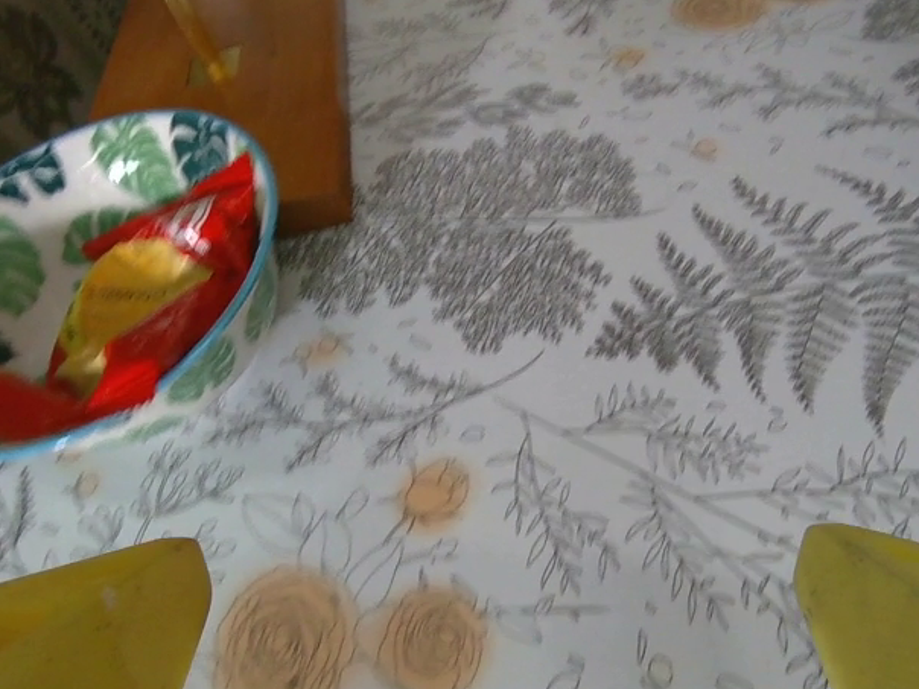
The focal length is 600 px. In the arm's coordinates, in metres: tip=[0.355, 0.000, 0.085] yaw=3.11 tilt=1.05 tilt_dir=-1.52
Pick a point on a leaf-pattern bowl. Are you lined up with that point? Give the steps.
Leaf-pattern bowl: pixel (248, 306)
Where the gripper would land, going straight down: (538, 627)
Gap right in the image ~ -0.072 m
Gap up in the image ~ 0.077 m
Image right, in the arm's axes = (cos(yaw), sin(yaw)) = (cos(3.11), sin(3.11)) = (-1.000, 0.032)
Image up, in the arm's axes = (-sin(yaw), cos(yaw)) = (-0.032, -1.000)
Move = gap right * image right + gap up * image up = -0.072 * (-1.000, 0.032) + 0.077 * (-0.032, -1.000) = (0.070, -0.079) m
Goal = tip + move = (0.355, 0.000) + (0.070, -0.079) = (0.425, -0.079) m
Distance to move = sqrt(0.070**2 + (-0.079)**2) = 0.106 m
Lined up (within 0.02 m)? 0.106 >= 0.02, so no
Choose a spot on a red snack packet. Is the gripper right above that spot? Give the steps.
Red snack packet: pixel (163, 259)
Where the gripper would land, going straight down: (538, 627)
Gap right in the image ~ -0.108 m
Gap up in the image ~ 0.102 m
Image right, in the arm's axes = (cos(yaw), sin(yaw)) = (cos(3.11), sin(3.11)) = (-1.000, 0.032)
Image up, in the arm's axes = (-sin(yaw), cos(yaw)) = (-0.032, -1.000)
Move = gap right * image right + gap up * image up = -0.108 * (-1.000, 0.032) + 0.102 * (-0.032, -1.000) = (0.105, -0.105) m
Goal = tip + move = (0.355, 0.000) + (0.105, -0.105) = (0.460, -0.105) m
Distance to move = sqrt(0.105**2 + (-0.105)**2) = 0.148 m
Lined up (within 0.02 m)? 0.148 >= 0.02, so no
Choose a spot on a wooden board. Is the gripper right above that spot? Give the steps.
Wooden board: pixel (286, 85)
Where the gripper would land, going straight down: (538, 627)
Gap right in the image ~ -0.100 m
Gap up in the image ~ 0.222 m
Image right, in the arm's axes = (cos(yaw), sin(yaw)) = (cos(3.11), sin(3.11)) = (-1.000, 0.032)
Image up, in the arm's axes = (-sin(yaw), cos(yaw)) = (-0.032, -1.000)
Move = gap right * image right + gap up * image up = -0.100 * (-1.000, 0.032) + 0.222 * (-0.032, -1.000) = (0.093, -0.225) m
Goal = tip + move = (0.355, 0.000) + (0.093, -0.225) = (0.448, -0.225) m
Distance to move = sqrt(0.093**2 + (-0.225)**2) = 0.243 m
Lined up (within 0.02 m)? 0.243 >= 0.02, so no
